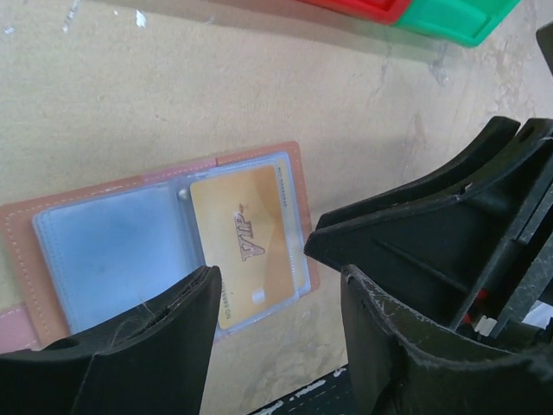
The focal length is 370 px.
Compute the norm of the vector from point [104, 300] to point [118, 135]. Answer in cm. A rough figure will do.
A straight line from point [104, 300] to point [118, 135] would be 8 cm long.
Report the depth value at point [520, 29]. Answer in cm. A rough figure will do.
The estimated depth of point [520, 29] from the camera is 44 cm.
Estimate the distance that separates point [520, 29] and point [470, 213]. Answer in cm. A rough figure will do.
The 3D distance between point [520, 29] and point [470, 213] comes to 42 cm.
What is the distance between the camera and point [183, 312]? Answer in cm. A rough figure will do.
Point [183, 312] is at a depth of 10 cm.
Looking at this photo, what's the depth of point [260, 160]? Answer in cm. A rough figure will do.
The distance between the lens and point [260, 160] is 22 cm.
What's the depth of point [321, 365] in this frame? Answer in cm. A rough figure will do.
From where the picture was taken, point [321, 365] is about 27 cm away.
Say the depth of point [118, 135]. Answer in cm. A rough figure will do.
Measured from the camera, point [118, 135] is 18 cm away.
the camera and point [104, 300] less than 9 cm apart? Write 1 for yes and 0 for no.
0
